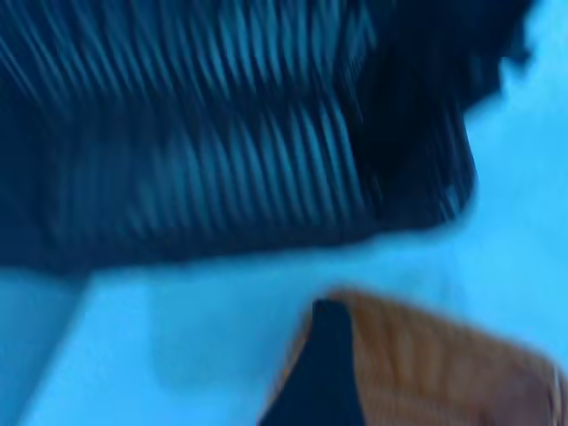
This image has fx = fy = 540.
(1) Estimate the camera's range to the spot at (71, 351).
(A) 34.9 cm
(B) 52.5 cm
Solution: (B) 52.5 cm
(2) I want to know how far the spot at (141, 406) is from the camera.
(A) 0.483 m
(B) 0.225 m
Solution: (A) 0.483 m
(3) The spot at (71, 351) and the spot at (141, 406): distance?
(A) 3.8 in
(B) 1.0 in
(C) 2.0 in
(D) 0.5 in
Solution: (A) 3.8 in
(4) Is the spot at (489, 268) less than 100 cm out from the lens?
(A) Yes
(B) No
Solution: (A) Yes
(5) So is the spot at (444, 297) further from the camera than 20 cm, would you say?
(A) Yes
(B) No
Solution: (A) Yes
